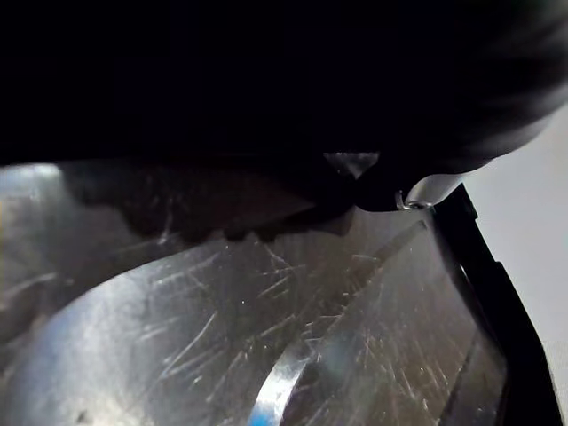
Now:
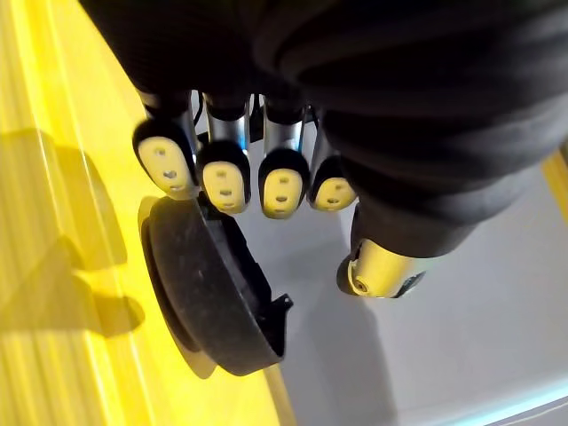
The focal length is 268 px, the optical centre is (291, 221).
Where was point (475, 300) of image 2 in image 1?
out of view
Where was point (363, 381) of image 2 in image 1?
out of view
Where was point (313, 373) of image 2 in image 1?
out of view
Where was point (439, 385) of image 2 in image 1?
out of view
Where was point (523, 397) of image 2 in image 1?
out of view
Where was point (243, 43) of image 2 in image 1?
moved
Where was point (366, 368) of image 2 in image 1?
out of view
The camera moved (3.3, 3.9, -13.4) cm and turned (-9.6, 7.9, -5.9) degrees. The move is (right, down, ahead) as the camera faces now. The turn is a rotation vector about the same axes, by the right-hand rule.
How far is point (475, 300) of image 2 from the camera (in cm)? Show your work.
Same point in image 1: out of view, so can't triangulate
Depth by eye ≈ 81.0 cm
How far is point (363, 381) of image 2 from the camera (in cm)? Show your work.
Same point in image 1: out of view, so can't triangulate
Depth by eye ≈ 77.4 cm
